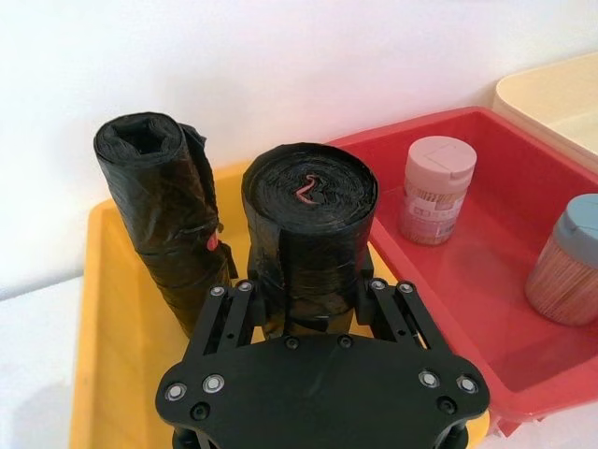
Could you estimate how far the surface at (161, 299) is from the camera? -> 12.2 inches
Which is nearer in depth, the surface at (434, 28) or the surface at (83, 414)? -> the surface at (83, 414)
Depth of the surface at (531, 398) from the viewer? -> 6.6 inches
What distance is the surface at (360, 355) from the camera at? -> 4.4 inches
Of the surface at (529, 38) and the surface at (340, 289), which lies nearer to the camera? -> the surface at (340, 289)
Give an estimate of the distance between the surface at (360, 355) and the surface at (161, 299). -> 9.5 inches
